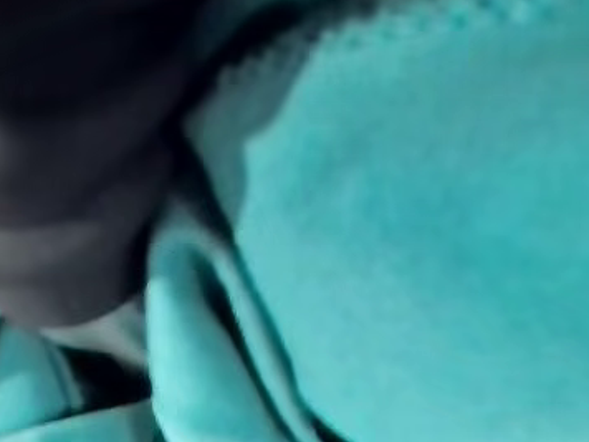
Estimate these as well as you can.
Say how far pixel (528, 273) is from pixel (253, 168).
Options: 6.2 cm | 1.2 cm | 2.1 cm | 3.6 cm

3.6 cm

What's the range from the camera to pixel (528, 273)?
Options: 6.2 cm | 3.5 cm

6.2 cm

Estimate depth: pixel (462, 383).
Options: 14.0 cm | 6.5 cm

6.5 cm

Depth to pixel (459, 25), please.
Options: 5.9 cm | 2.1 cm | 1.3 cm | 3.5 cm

5.9 cm

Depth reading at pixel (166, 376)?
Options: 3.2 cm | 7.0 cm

7.0 cm

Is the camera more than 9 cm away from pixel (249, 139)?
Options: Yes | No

No

